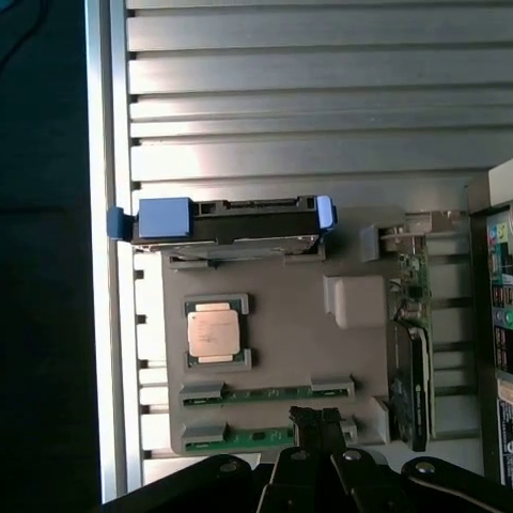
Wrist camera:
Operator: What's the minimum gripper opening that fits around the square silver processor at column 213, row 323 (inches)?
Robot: Approx. 1.7 in
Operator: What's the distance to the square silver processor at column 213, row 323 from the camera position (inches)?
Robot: Approx. 13.9 in
